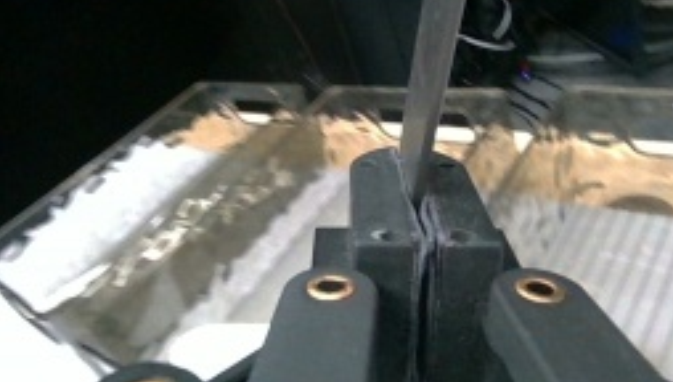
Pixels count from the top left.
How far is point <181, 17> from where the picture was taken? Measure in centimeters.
127.1 centimeters
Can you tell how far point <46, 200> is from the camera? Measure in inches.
19.1 inches
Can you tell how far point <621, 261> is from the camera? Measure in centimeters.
32.8 centimeters
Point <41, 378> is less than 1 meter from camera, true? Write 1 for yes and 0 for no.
1
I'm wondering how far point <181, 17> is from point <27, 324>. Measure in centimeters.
93.1 centimeters
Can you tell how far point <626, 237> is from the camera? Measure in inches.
13.4 inches
